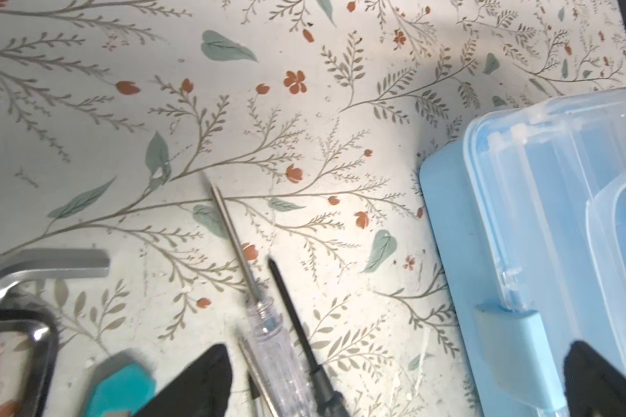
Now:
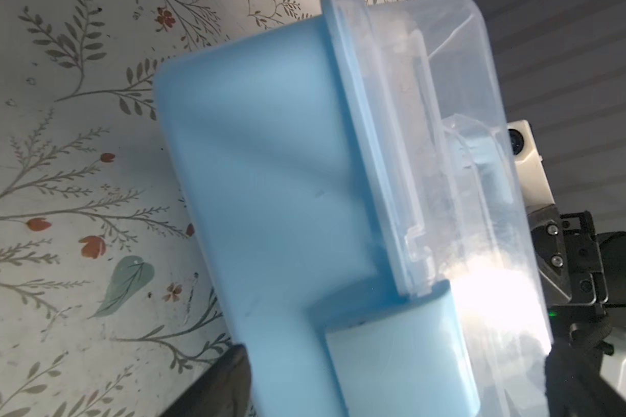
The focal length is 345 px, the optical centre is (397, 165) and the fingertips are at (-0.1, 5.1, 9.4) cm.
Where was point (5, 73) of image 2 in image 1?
[315, 95]
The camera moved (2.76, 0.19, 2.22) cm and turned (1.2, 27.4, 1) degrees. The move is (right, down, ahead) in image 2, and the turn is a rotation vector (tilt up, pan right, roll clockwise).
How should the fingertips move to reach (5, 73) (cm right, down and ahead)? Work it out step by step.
Same point in image 1: (315, 95)
Lens distortion: small
Without the rotation = (315, 95) rotated by (-1.2, -27.4, -1) degrees = (99, 87)
Parallax in x = 99 - 5 = 94 px
Pixels from centre = 99 - 397 = -298 px
Depth = (focal length * move right - pixels from centre * move ahead) / parallax = (345 * 2.76 - (-298) * 2.22) / 94 = (952.2 - (-661.56)) / 94 = 1613.76 / 94 = 17.2 cm
Right of the camera: about -19.6 cm
Down from the camera: about -4.3 cm
From the fingertips = (right, down, depth) - fingertips = (-19.6, -4.3, 17.2) - (-0.1, 5.1, 9.4) = (-19.5, -9.4, 7.8) cm
Between the fingers? no
